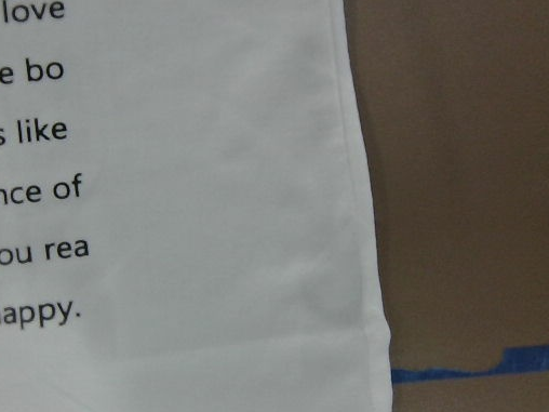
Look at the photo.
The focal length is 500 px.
Point x=374, y=208 has a depth from the camera of 192 mm.
The z-distance from the camera to point x=25, y=345 is 184 mm.
distance from point x=65, y=80 to point x=318, y=18 is roughly 97 mm
From where the picture was taken, point x=422, y=237 is about 194 mm away.
Point x=321, y=360 sits 192 mm from the camera.
Looking through the camera, point x=65, y=80 is about 180 mm away.
Measured from the camera, point x=225, y=72 is 183 mm away.
The range from the camera to point x=318, y=18 is 184 mm.
